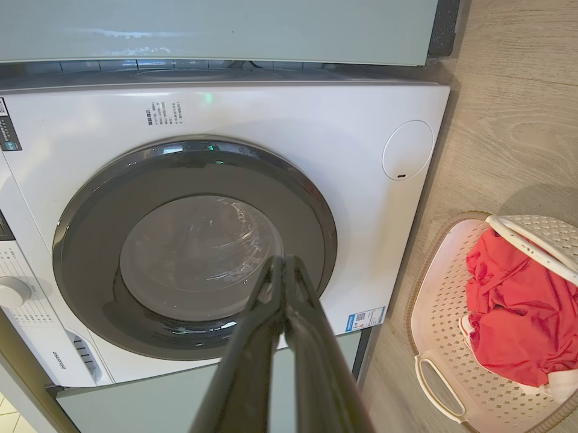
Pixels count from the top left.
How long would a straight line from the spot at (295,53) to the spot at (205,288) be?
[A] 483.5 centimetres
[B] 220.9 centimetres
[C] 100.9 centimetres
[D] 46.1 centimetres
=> [D] 46.1 centimetres
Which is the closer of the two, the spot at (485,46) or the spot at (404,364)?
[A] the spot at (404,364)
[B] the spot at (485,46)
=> [B] the spot at (485,46)
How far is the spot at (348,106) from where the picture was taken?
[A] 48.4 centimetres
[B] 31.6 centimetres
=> [A] 48.4 centimetres
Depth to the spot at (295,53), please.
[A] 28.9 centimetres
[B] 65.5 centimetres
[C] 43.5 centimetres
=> [C] 43.5 centimetres
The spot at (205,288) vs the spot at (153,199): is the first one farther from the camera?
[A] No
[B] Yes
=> [B] Yes
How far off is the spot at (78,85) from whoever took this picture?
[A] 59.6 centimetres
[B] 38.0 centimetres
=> [B] 38.0 centimetres
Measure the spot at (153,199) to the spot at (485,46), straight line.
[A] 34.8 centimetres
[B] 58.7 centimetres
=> [B] 58.7 centimetres
